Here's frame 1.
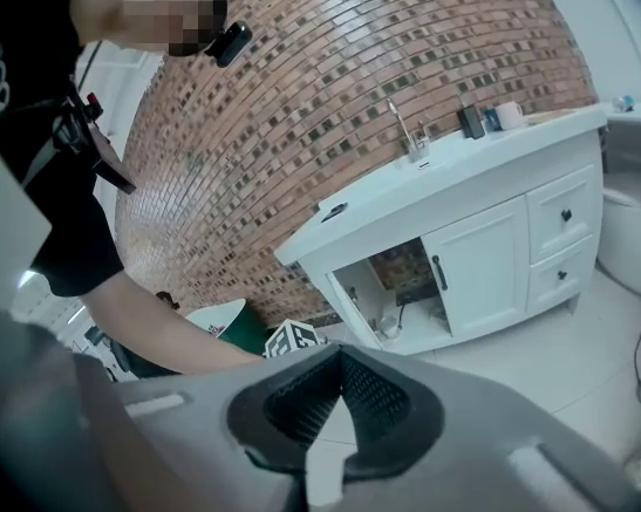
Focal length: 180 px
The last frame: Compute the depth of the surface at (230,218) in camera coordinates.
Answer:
1.114 m
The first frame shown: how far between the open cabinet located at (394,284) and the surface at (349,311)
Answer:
0.552 m
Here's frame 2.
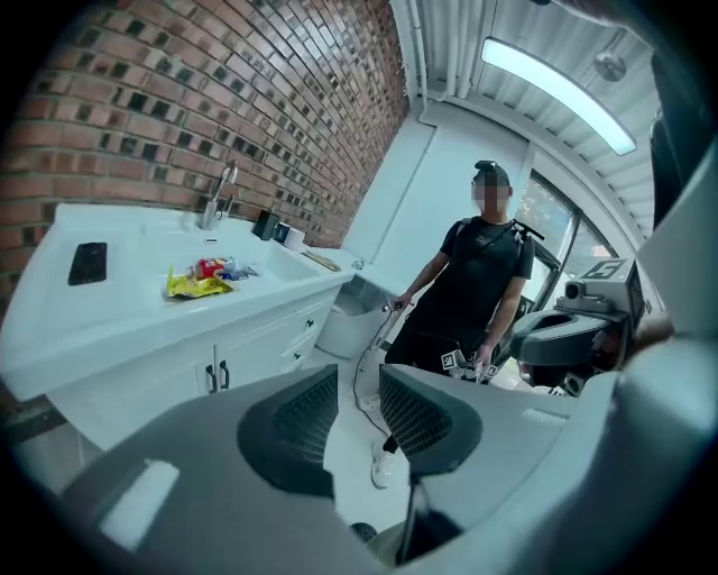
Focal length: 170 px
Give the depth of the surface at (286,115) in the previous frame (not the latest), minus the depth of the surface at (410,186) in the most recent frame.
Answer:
-0.732 m
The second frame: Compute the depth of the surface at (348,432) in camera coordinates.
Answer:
0.815 m
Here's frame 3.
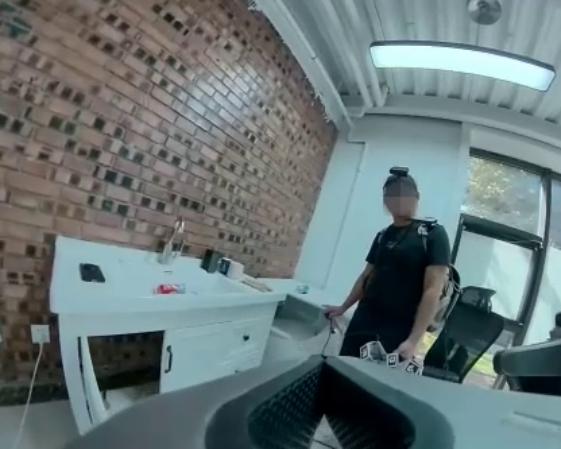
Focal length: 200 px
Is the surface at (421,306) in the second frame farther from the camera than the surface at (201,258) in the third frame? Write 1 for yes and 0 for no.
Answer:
0
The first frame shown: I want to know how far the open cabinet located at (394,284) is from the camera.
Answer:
1.002 m
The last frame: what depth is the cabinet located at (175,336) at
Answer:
0.653 m
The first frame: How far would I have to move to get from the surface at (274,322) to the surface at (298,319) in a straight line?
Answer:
0.286 m
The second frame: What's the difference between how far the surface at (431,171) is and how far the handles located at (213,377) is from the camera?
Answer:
1.050 m
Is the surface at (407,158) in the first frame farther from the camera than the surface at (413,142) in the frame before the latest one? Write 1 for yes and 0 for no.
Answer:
0
